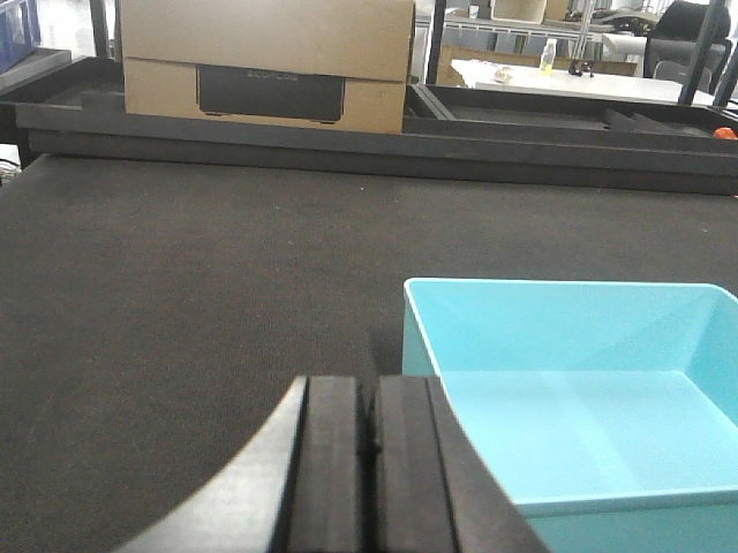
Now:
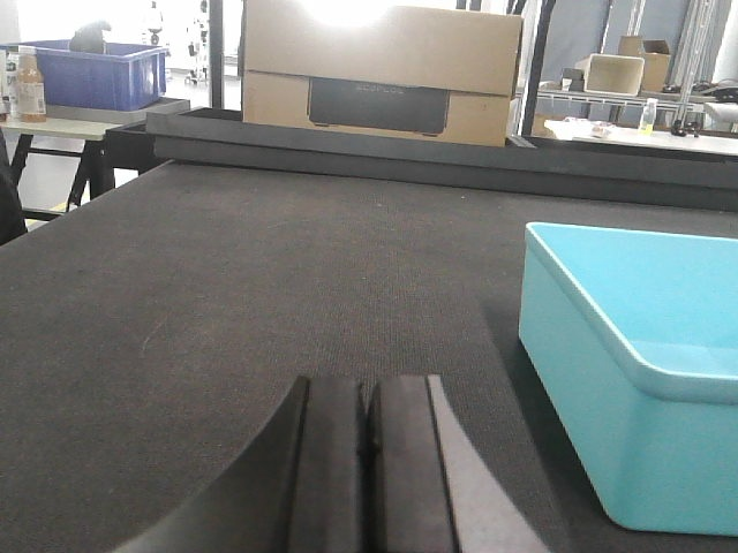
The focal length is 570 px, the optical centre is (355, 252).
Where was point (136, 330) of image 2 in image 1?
[20, 417]
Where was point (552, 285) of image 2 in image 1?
[423, 360]
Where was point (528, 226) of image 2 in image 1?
[406, 283]
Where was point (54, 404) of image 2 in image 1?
out of view
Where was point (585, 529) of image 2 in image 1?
out of view
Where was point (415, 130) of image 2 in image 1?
[312, 118]
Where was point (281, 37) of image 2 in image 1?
[162, 22]
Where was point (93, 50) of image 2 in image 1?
out of view
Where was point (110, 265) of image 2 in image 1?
out of view
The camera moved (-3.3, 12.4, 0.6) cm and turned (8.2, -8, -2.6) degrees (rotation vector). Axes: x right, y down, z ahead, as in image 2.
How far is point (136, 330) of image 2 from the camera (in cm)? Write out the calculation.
Same point in image 1: (20, 417)
Lens distortion: small
Without the rotation = (20, 417) rotated by (-8.2, 8, 2.6) degrees = (98, 481)
Parallax in y = 481 − 330 = 151 px
Pixels from centre = 481 − 252 = 229 px
Depth = (focal length × move down − pixels from centre × move ahead) ÷ parallax = (570 × 12.4 − 229 × 0.6) ÷ 151 = (7068 − 137.4) ÷ 151 = 6930.6 ÷ 151 = 45.9 cm
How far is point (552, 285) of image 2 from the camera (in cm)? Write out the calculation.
Same point in image 1: (423, 360)
Lens distortion: small
Without the rotation = (423, 360) rotated by (-8.2, 8, 2.6) degrees = (503, 457)
Parallax in y = 457 − 285 = 172 px
Pixels from centre = 457 − 252 = 205 px
Depth = (focal length × move down − pixels from centre × move ahead) ÷ parallax = (570 × 12.4 − 205 × 0.6) ÷ 172 = (7068 − 123) ÷ 172 = 6945 ÷ 172 = 40.4 cm
